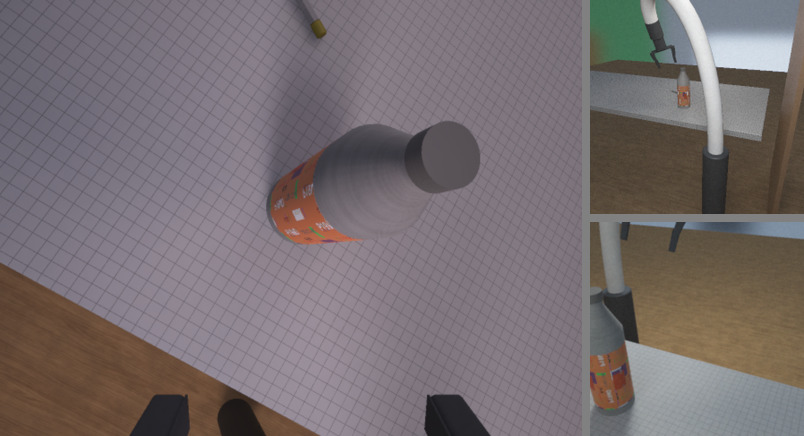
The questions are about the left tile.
measured fingertip distance to the bottle (millimetres) = 123
